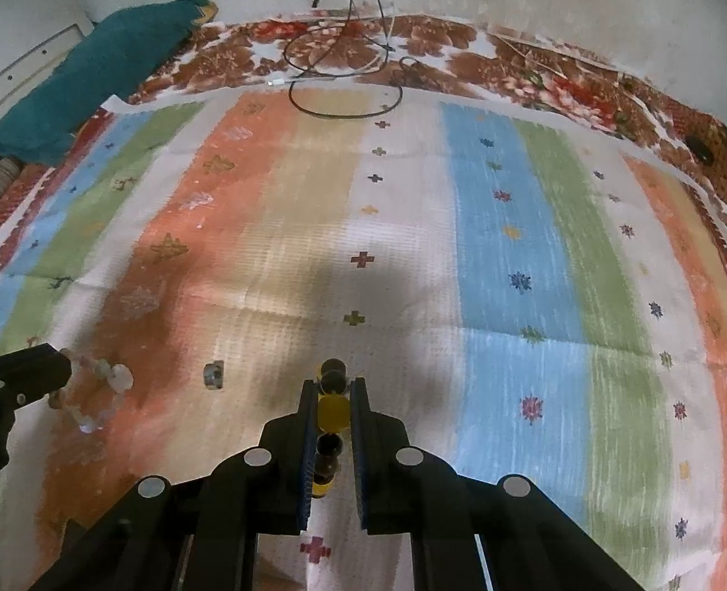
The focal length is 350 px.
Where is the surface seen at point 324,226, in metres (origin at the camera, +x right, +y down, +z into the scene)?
(-0.036, -0.064, 0.316)

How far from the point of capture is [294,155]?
38.0cm

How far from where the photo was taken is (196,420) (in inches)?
8.45

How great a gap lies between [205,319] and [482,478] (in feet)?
0.794

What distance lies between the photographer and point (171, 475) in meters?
0.190

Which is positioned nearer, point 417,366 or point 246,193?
point 417,366

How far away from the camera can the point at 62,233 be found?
1.048ft

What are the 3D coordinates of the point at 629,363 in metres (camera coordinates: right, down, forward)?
(0.248, 0.058, 0.245)

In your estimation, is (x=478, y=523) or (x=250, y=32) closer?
(x=478, y=523)

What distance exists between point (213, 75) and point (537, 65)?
684 mm

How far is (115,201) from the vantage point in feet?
1.137

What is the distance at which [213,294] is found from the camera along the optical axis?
27.3 centimetres

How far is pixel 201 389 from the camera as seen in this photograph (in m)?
0.228

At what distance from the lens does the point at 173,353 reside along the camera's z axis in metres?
0.241

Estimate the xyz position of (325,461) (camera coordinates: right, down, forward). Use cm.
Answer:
(-1.3, 6.0, 11.4)

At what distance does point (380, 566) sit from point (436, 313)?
188 mm

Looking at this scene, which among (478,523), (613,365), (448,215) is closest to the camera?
(478,523)

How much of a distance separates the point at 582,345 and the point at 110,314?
0.423 metres

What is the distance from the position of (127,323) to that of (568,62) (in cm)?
94.0

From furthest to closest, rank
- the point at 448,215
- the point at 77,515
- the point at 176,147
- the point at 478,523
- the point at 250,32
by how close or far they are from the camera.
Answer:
the point at 250,32, the point at 176,147, the point at 448,215, the point at 77,515, the point at 478,523

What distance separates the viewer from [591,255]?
312mm

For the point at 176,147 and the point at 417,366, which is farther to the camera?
the point at 176,147

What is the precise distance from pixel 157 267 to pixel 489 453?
12.77 inches
